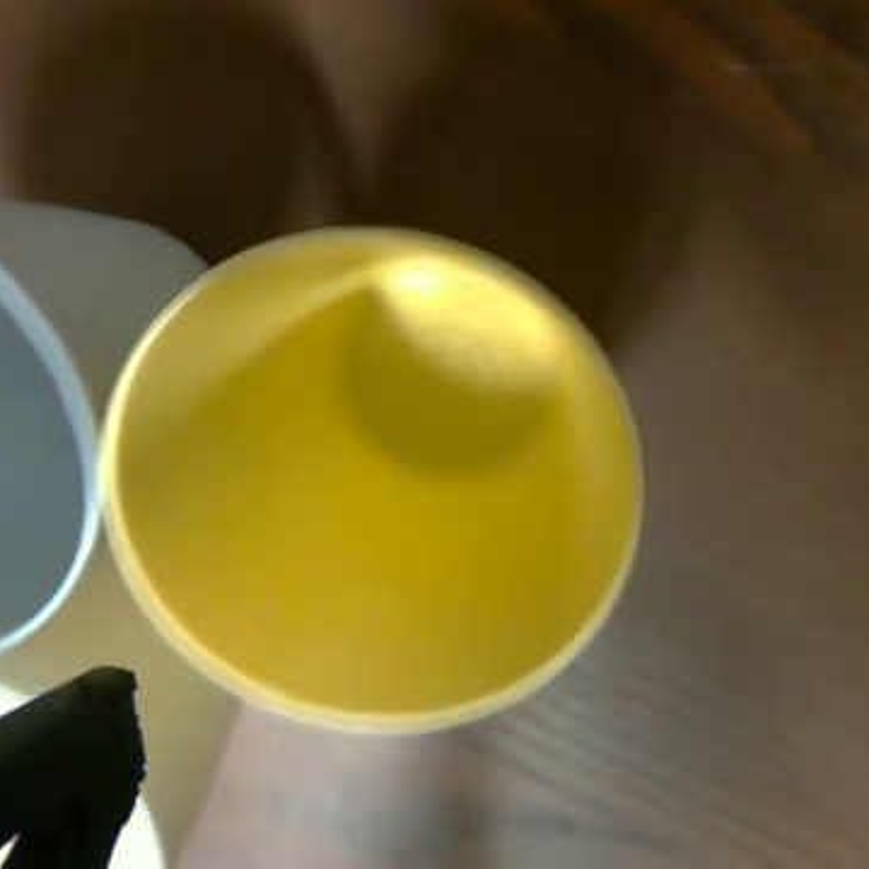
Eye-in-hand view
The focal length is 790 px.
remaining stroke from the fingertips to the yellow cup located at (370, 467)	9.6 cm
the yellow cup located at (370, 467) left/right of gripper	Left
